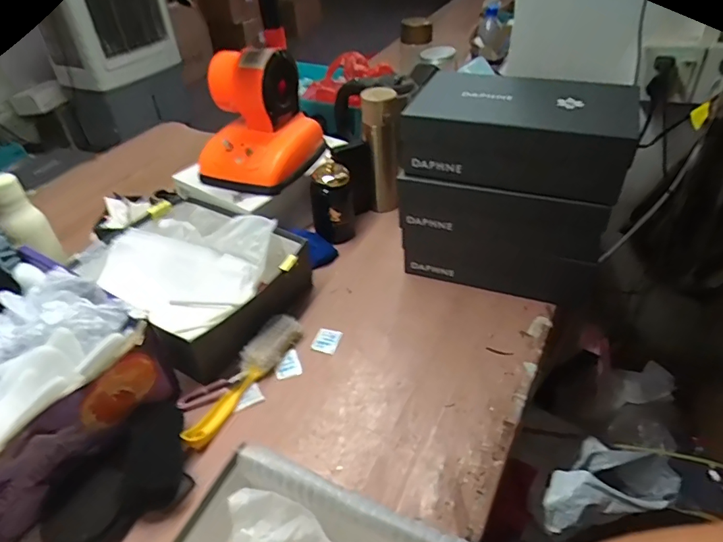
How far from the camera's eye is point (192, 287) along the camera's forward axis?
2.586ft

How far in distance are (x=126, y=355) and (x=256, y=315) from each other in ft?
0.612

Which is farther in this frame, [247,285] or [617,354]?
[617,354]

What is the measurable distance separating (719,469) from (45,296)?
110.5cm

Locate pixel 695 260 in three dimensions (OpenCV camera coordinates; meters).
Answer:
(0.664, -0.022, 0.963)

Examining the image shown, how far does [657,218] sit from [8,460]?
101.9 centimetres

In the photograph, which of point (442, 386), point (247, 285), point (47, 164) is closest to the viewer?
point (442, 386)

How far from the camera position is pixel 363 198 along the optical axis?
981mm

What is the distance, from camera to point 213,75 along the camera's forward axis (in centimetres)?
85.8

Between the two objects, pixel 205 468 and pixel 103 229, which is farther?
pixel 103 229

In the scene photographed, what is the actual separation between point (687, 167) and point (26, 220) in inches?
41.57

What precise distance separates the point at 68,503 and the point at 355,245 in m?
0.547

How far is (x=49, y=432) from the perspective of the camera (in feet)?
1.709

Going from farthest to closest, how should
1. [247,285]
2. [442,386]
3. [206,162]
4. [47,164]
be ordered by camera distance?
[47,164], [206,162], [247,285], [442,386]

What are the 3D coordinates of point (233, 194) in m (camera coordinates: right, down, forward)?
(-0.229, -0.137, 0.865)

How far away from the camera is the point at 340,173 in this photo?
2.786 feet

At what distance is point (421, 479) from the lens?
1.877 ft

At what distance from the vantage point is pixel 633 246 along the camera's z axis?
3.047 feet

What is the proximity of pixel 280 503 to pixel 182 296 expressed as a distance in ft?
1.313

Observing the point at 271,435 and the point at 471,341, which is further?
the point at 471,341

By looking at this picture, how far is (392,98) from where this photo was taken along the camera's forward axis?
839 mm

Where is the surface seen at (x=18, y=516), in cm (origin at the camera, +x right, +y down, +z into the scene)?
(-37.3, 26.6, 52.5)

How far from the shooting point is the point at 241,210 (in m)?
0.840
